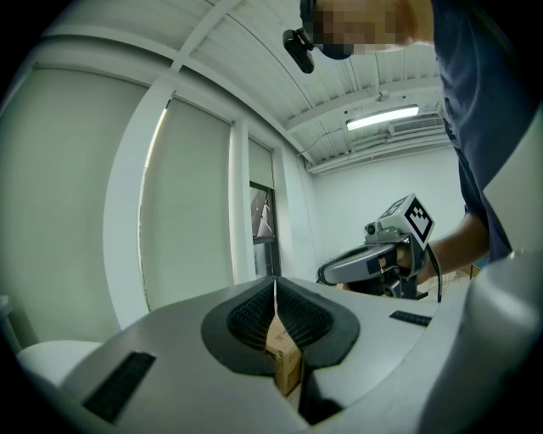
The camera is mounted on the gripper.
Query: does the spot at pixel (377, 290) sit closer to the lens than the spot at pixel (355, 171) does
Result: Yes.
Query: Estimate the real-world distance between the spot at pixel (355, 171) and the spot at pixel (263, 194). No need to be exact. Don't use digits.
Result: Two hundred twenty-seven centimetres.
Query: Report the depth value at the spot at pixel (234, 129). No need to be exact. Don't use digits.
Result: One hundred thirty-four centimetres.
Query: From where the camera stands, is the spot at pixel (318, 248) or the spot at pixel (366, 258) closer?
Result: The spot at pixel (366, 258).
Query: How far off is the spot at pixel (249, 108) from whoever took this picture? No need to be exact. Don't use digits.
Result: One hundred thirty-nine centimetres.
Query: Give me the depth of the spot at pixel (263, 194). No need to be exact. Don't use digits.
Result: Two hundred centimetres.
